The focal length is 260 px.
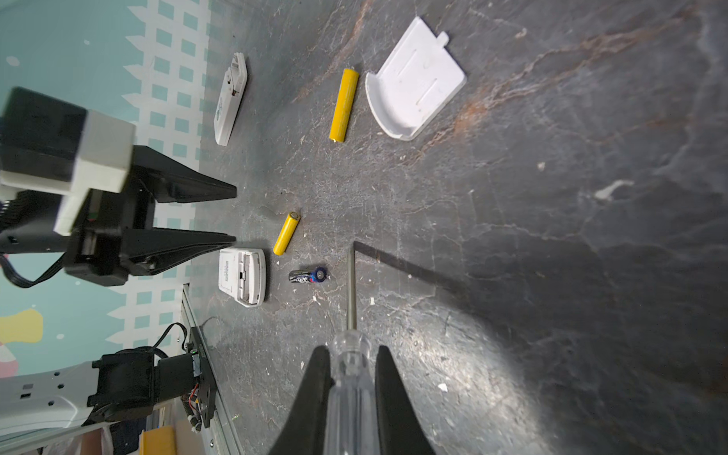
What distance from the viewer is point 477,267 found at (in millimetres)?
111

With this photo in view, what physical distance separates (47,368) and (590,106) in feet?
3.20

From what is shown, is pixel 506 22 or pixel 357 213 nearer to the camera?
pixel 506 22

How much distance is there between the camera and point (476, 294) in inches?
4.36

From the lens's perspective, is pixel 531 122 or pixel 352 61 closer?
pixel 531 122

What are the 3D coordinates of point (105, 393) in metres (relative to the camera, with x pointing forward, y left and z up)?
(0.357, 0.357, -0.214)

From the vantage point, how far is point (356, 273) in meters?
0.17

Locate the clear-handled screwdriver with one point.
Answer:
[351, 397]

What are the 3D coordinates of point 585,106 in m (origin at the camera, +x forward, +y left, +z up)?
(0.086, -0.071, 0.037)

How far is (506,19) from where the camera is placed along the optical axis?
103 millimetres

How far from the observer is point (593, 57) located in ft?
0.28

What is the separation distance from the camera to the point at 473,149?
0.11 meters

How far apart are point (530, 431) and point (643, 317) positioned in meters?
0.05

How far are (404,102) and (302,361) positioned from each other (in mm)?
194

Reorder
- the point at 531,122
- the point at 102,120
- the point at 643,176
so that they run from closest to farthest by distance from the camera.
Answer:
the point at 643,176 < the point at 531,122 < the point at 102,120

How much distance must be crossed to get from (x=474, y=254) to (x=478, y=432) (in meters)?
0.07

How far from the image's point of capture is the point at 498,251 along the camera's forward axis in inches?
4.12

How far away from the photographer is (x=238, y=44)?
392 millimetres
